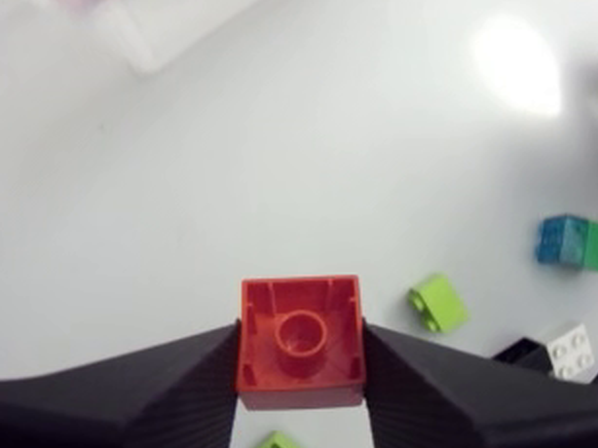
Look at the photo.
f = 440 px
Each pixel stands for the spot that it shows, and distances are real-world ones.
I want to know how far point (20, 228) is from point (156, 279). Round it. About 0.13 metres.
Measure how far point (267, 125) and point (182, 34) are from each other. Round it. 0.09 metres
What's the spatial distance between point (523, 16) and point (191, 63)? Round it. roughly 0.25 metres
How much distance separates the camera from point (20, 228)? Round it. Roughly 0.30 metres from the viewpoint.
